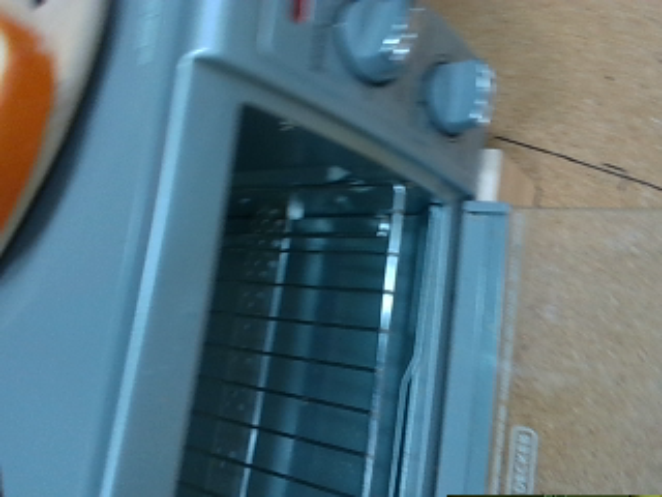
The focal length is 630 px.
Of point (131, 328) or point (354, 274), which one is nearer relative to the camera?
point (131, 328)

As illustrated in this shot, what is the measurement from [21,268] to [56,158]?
4.6 centimetres

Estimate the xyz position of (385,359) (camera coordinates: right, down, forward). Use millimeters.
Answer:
(23, 59, 332)

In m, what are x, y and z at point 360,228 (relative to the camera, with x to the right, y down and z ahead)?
(0.012, -0.011, 0.389)

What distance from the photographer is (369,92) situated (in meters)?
0.281

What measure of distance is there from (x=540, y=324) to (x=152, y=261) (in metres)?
0.252

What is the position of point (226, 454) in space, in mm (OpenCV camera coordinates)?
(-73, 130, 401)

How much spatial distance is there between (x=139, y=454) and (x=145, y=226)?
0.246ft

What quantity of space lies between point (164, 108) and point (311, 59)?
0.214ft

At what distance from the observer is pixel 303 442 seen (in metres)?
0.373

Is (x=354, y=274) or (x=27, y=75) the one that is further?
(x=354, y=274)

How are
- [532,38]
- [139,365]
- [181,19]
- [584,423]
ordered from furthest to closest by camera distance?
[532,38] → [584,423] → [181,19] → [139,365]

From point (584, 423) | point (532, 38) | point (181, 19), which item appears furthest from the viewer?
point (532, 38)

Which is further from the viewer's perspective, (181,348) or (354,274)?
(354,274)

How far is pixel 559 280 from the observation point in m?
0.383

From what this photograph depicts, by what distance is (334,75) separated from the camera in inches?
10.49

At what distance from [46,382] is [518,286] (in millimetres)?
275

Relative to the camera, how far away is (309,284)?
1.307 ft

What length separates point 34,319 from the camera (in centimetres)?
23.9

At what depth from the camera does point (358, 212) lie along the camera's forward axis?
0.383 m

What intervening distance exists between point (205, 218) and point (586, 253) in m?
0.245

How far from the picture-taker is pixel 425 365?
1.062 feet

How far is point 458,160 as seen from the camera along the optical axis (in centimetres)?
33.3
